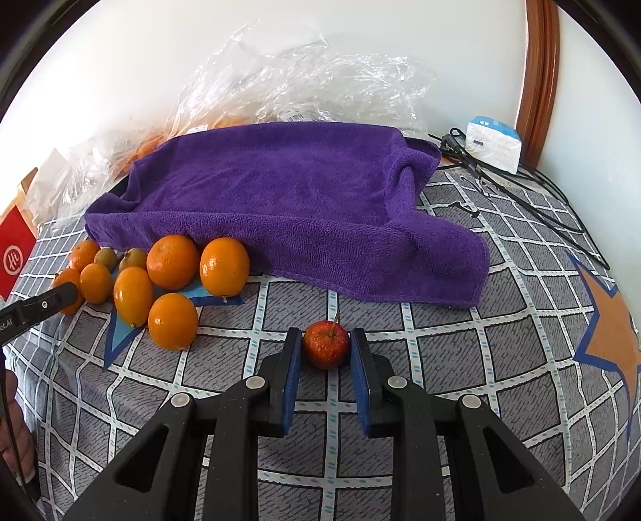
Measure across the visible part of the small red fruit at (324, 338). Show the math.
Actual span ≈ 2.3 cm
Endpoints: (321, 321), (330, 368)
Span in pixels = √((330 - 321)² + (368 - 321)²) = 48 px
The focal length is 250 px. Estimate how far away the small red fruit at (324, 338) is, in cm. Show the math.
Distance from the camera = focal length · actual span / span in pixels = 250 · 2.3 / 48 = 12.0 cm
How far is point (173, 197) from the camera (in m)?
0.223
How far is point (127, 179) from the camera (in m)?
0.222
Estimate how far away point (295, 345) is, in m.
0.101
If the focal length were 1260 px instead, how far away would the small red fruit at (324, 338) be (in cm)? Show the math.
Distance from the camera = focal length · actual span / span in pixels = 1260 · 2.3 / 48 = 60.4 cm
